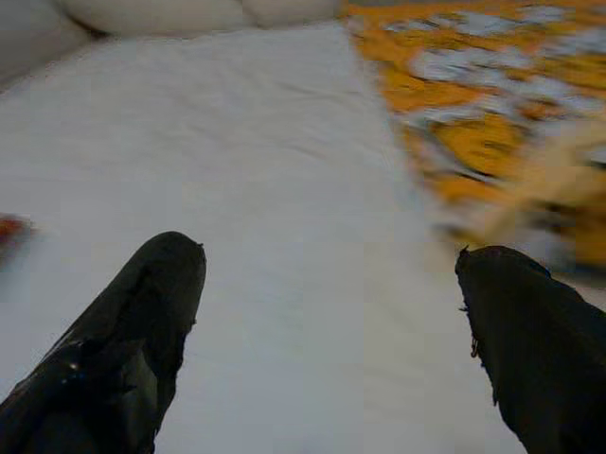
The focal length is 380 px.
Looking at this photo, what's the depth of the spot at pixel [486, 230] in inches? Return JSON. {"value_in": 10.4}
is the spot at pixel [545, 212] further away than 20 inches from cam
Return JSON. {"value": false}
Which is further off, the spot at pixel [333, 400] or the spot at pixel [152, 313]? Return JSON. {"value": "spot at pixel [333, 400]"}
Pick the farther one: the spot at pixel [8, 188] or the spot at pixel [494, 183]. Return JSON. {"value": "spot at pixel [8, 188]"}
Depth reading at the spot at pixel [499, 382] in inches? Return JSON. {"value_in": 3.2}
